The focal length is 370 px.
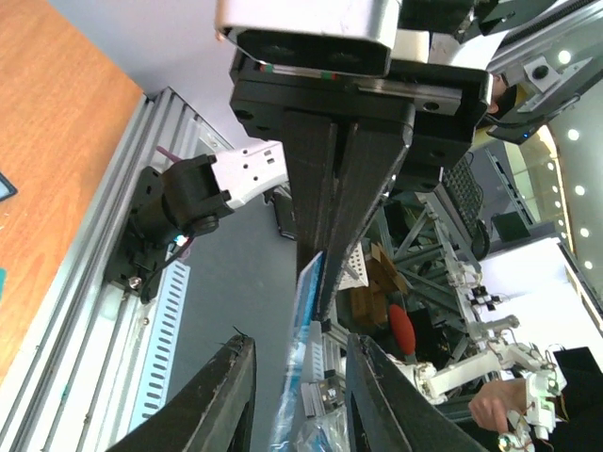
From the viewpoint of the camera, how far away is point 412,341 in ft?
8.841

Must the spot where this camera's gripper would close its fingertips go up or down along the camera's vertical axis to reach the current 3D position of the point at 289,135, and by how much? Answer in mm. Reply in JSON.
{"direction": "up", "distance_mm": 67}

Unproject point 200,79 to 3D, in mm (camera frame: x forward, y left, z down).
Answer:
(680, 182, -266)

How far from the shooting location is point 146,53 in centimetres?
63.6

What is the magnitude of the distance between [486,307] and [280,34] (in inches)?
156.57

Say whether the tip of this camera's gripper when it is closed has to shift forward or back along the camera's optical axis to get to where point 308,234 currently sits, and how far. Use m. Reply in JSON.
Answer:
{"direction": "forward", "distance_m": 0.044}

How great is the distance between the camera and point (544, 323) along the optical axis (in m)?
3.367

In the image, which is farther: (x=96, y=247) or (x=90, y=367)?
(x=96, y=247)

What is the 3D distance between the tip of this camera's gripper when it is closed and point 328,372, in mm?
733

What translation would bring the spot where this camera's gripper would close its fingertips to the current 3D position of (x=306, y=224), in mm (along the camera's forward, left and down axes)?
(45, -2, -33)

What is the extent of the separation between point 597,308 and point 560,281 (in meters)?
0.363

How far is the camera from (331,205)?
0.458 feet

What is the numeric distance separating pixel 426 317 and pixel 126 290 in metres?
3.122

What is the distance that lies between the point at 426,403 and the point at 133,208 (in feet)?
1.647

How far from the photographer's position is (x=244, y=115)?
157 millimetres

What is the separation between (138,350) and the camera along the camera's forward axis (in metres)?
0.431

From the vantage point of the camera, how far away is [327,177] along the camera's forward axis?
0.139 m

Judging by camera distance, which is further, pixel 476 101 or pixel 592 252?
pixel 592 252

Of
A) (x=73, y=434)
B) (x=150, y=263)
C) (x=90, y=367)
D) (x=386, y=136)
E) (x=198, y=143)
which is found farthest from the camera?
(x=198, y=143)

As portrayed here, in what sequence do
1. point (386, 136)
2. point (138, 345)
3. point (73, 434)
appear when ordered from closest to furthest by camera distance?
point (386, 136) < point (73, 434) < point (138, 345)

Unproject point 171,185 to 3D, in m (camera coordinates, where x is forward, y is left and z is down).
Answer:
(0.428, 0.148, -0.043)

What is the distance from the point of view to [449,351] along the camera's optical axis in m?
3.207

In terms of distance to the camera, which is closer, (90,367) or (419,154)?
(419,154)

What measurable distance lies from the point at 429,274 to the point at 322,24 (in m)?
3.766

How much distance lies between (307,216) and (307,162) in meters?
0.020

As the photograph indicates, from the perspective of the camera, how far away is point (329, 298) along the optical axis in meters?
0.141

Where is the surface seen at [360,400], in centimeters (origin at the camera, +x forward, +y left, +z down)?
(8.0, -1.4, 3.9)
